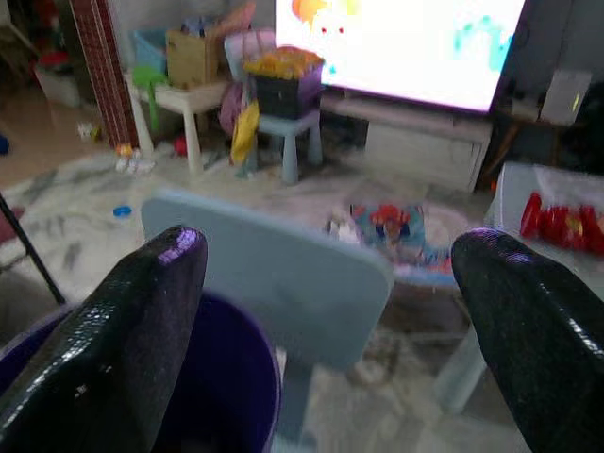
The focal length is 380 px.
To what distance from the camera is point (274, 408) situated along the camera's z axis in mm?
328

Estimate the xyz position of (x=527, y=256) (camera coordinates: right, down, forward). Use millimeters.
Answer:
(47, 7, 79)

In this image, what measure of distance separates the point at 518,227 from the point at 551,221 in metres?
0.076

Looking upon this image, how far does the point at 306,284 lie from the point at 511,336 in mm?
418

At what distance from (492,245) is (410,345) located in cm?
108.6

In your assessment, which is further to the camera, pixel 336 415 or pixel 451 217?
pixel 451 217

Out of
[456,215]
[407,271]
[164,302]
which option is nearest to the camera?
[164,302]

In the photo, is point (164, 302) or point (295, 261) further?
point (295, 261)

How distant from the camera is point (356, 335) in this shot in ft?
1.580

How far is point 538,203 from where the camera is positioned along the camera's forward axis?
2.504 ft

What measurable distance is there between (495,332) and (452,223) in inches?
45.11

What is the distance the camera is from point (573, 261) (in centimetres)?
71.2

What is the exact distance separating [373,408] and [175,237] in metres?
0.977

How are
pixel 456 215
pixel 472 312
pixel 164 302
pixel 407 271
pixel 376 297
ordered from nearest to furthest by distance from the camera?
pixel 164 302 < pixel 472 312 < pixel 376 297 < pixel 407 271 < pixel 456 215

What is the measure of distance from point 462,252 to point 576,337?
0.039 metres

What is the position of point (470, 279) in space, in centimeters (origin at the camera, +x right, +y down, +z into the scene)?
(4.2, 1.5, 9.4)

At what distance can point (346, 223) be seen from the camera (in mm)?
1067

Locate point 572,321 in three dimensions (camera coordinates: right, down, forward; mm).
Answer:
(44, 16, 62)

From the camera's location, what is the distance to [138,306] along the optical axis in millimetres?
65

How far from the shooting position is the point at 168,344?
76 millimetres

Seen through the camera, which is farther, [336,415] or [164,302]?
[336,415]

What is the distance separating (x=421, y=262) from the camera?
112.5 centimetres

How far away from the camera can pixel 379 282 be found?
17.62 inches
